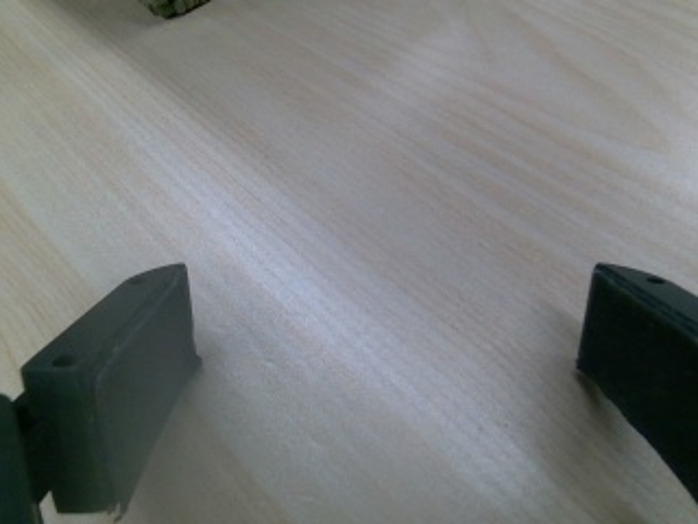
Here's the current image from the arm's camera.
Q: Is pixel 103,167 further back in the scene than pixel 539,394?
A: yes
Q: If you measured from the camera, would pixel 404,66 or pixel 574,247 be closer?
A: pixel 574,247
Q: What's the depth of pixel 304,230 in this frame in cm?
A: 11.7 cm
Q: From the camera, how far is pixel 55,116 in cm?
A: 13.5 cm
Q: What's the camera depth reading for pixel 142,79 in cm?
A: 14.2 cm
